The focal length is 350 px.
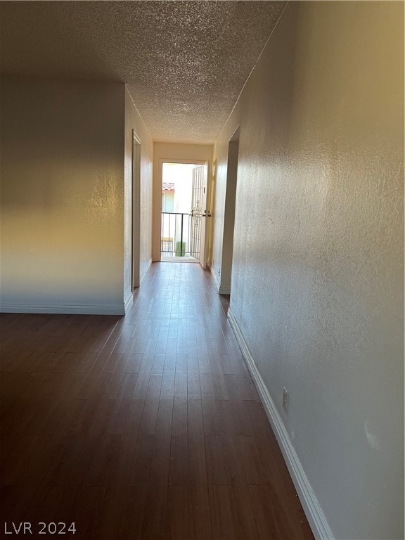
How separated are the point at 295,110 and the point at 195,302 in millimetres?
3023

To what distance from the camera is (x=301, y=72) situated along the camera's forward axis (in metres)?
1.71

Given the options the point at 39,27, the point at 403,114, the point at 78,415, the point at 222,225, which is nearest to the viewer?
the point at 403,114

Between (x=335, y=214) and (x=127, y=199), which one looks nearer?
(x=335, y=214)

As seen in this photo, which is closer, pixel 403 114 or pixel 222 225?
pixel 403 114

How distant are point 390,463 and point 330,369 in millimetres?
396

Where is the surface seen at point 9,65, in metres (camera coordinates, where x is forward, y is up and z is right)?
(3.13, 1.86, -1.75)

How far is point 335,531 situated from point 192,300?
3466 millimetres

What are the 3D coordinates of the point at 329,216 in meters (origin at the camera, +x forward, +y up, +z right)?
(1.31, 0.20, 0.48)

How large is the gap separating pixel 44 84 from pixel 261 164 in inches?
97.5

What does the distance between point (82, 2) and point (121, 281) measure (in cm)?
252

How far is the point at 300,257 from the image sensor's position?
1627 millimetres

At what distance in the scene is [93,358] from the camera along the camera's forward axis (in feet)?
9.11

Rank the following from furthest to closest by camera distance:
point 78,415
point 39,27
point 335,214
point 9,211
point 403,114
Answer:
point 9,211
point 39,27
point 78,415
point 335,214
point 403,114

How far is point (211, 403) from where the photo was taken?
2.21 metres

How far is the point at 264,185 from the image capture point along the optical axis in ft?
8.06

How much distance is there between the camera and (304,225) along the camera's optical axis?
1596 mm

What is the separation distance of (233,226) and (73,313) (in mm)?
2369

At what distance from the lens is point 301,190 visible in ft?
5.44

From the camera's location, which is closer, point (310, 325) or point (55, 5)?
point (310, 325)

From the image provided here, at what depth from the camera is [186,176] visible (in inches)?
510

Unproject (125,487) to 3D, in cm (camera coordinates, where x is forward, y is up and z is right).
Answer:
(153, -97, -34)

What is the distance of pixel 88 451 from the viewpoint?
1.73 m
